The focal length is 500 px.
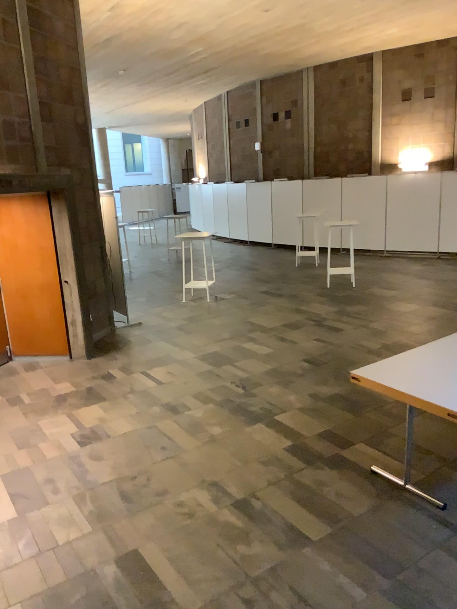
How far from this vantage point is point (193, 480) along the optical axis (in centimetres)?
358

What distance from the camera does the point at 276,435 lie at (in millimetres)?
4145

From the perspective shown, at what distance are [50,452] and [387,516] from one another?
8.53 ft

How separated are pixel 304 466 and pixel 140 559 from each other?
136 centimetres

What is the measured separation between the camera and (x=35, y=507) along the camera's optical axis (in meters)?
3.37

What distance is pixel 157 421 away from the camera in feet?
14.8

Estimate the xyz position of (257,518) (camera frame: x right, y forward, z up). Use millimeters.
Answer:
(186, 3162, -1386)

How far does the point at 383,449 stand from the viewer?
12.6ft

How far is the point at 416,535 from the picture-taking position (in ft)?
9.66

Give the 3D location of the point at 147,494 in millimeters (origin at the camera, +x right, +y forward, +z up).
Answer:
(-547, 3449, -1349)

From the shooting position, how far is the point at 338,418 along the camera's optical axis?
4344 millimetres

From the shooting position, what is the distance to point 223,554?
2.89 meters

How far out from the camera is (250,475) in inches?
142

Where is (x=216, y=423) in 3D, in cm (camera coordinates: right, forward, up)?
(-10, 441, -110)

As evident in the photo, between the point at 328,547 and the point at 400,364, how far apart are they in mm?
1358
